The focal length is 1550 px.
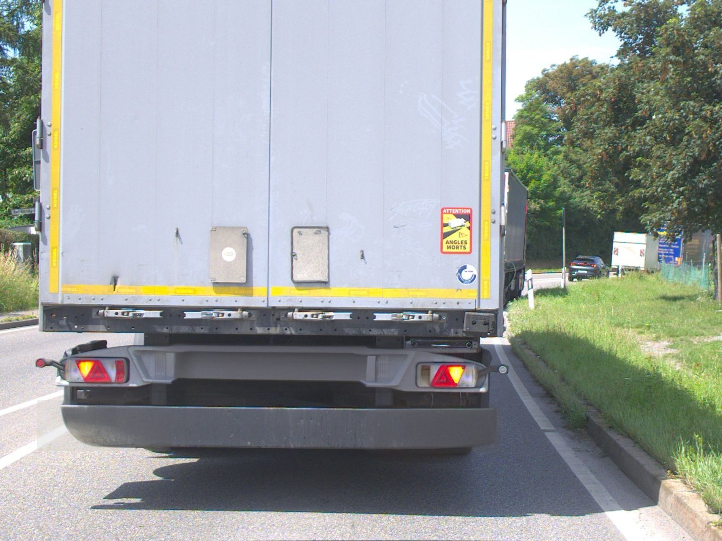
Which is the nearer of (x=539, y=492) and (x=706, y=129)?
(x=539, y=492)

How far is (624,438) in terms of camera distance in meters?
11.2

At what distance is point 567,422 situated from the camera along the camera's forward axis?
1363 cm

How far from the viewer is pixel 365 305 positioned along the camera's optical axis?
27.3ft

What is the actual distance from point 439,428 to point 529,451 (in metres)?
3.34

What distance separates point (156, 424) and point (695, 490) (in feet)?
10.1

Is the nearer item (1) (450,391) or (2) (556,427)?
(1) (450,391)

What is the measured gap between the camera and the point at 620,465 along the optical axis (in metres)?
10.9

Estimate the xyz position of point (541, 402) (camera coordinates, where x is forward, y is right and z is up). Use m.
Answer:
(15.45, 1.80, -1.31)

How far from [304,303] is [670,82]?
35.8 metres

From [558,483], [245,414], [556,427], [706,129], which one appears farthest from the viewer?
[706,129]

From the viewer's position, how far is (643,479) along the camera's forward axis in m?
9.96

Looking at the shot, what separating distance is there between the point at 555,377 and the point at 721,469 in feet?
25.3

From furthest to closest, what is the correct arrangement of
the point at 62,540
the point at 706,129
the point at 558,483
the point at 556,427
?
1. the point at 706,129
2. the point at 556,427
3. the point at 558,483
4. the point at 62,540

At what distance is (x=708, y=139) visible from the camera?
3433 cm

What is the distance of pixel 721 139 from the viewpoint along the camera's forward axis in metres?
34.6

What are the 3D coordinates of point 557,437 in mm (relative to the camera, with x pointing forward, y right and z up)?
(12538, 1599, -1343)

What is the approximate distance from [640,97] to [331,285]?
3659 cm

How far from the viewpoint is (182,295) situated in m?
8.37

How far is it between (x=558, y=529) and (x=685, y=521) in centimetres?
70

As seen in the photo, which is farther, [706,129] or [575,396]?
[706,129]

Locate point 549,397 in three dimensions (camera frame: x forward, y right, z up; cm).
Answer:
(1594, 194, -130)

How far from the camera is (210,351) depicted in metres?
10.2
